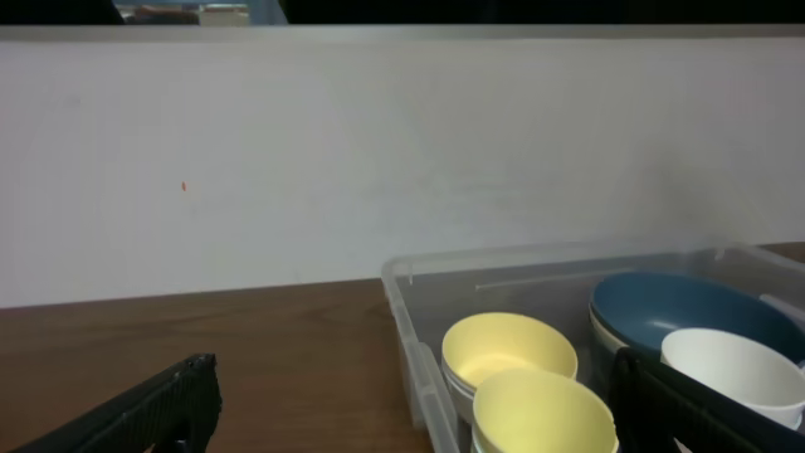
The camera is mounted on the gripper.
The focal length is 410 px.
Operator: Is the container located at x=532, y=281 positioned less than 5.9 in from the arm's fingertips? Return a boolean.
Robot: false
Operator: How far are you from the white cup located at x=736, y=365? Measure from the fingertips.
Robot: That's about 11.4 in.
Operator: The yellow cup located at x=496, y=341 sits on which side of the fingers, left or right?
Robot: Should be right.
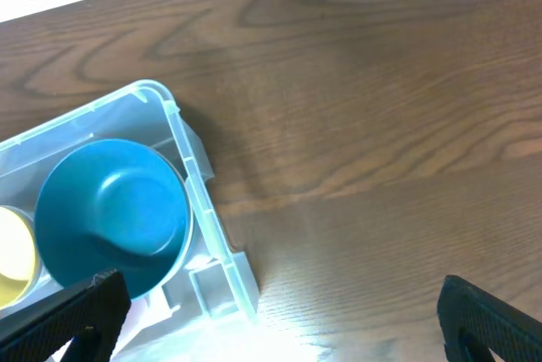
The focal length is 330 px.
Operator: Is the container located at x=206, y=300 positioned less than 20 in from the arm's fingertips? Return a boolean.
Robot: true
Operator: How far are you from the blue bowl located at x=114, y=214? Measure from the fingertips.
Robot: That's about 14.2 in.
Operator: The yellow cup located at x=1, y=266 sits on which side of the fingers, left or right?
Robot: Should be left.
